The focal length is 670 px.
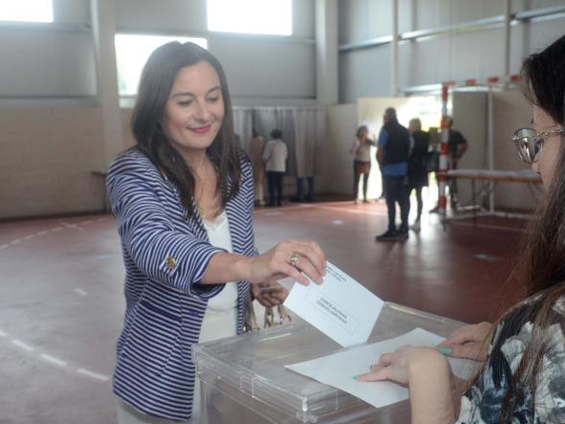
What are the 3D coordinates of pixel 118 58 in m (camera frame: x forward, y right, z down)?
(12.91, -3.08, -2.87)

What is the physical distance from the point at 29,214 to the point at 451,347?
12.0 metres

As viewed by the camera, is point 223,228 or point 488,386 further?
point 223,228

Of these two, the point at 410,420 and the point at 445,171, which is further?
the point at 445,171

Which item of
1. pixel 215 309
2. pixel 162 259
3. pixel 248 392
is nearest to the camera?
pixel 248 392

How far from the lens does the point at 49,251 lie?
332 inches

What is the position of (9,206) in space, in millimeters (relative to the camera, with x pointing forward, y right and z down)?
(11847, -4664, -95)

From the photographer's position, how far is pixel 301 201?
1374 cm

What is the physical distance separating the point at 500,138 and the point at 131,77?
23.0ft

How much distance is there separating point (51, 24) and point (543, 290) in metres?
12.7

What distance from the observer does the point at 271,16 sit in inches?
570

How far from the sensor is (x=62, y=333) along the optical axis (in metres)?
4.82

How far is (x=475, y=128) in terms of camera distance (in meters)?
10.7

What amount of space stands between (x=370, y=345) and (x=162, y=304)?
499mm

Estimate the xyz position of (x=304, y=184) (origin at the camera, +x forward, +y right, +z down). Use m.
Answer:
(14.69, 0.49, -0.61)

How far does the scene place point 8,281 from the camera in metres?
6.68

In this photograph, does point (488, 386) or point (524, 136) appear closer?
point (488, 386)

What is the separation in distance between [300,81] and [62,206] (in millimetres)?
5792

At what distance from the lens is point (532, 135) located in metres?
0.85

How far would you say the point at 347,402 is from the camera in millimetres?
960

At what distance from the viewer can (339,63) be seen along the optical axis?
15.2m

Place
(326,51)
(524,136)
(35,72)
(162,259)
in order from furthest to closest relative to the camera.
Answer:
(326,51)
(35,72)
(162,259)
(524,136)

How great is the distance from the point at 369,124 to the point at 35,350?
9323 mm
